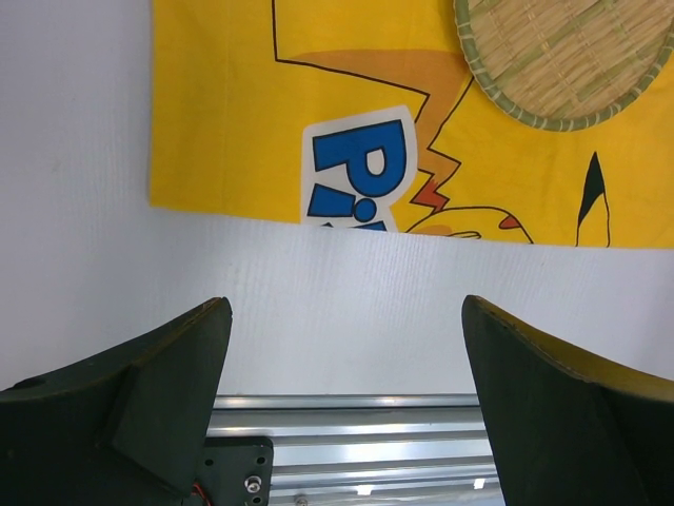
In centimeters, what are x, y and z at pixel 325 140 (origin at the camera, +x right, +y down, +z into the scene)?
(-1.1, -7.6, 27.5)

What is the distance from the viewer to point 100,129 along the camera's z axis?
0.810 feet

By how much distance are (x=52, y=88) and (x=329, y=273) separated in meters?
0.21

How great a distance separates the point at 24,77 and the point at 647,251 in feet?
1.59

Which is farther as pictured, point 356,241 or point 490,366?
point 356,241

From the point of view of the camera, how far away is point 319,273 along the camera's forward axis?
1.000ft

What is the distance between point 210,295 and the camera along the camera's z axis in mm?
292

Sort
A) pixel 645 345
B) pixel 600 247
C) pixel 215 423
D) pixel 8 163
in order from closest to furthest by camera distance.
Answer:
pixel 8 163, pixel 215 423, pixel 600 247, pixel 645 345

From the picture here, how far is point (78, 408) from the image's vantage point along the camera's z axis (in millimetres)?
66

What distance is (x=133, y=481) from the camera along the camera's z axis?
83 mm

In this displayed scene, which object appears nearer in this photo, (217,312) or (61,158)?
(217,312)

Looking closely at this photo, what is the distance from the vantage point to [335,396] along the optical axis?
34.0 centimetres

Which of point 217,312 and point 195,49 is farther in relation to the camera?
point 195,49

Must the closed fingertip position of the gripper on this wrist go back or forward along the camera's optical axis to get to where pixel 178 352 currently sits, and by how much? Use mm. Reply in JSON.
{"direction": "back", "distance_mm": 45}

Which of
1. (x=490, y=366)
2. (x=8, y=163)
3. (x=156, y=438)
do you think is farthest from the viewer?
(x=8, y=163)

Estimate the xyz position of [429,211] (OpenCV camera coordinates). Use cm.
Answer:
(6.5, -3.2, 30.7)

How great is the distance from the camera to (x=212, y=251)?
28.3 cm

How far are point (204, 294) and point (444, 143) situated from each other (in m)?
0.20

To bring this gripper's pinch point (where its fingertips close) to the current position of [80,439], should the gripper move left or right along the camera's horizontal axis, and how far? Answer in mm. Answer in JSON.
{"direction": "left", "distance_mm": 44}

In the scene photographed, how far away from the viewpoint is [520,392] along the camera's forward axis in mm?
99

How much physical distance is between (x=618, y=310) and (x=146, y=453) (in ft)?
1.38

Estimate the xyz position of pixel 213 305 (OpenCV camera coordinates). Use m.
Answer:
(-0.042, 0.017, 0.134)

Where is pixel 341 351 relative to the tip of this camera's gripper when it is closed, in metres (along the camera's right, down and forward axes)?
(-0.001, 0.059, 0.179)

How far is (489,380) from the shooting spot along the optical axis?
0.395ft

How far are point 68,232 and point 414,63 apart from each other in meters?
0.25

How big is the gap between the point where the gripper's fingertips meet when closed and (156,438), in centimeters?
7.5

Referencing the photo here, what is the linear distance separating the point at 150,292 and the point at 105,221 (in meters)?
0.06
